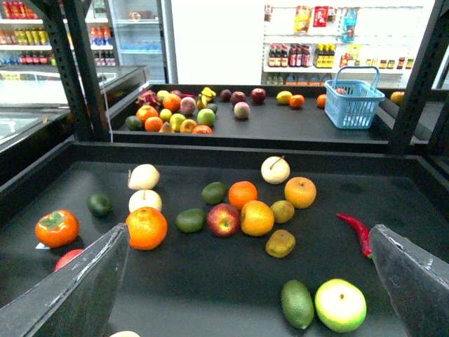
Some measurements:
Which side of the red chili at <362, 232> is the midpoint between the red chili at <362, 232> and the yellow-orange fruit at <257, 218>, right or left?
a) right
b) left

b

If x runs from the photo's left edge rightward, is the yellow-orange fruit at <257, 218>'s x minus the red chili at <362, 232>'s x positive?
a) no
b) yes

a

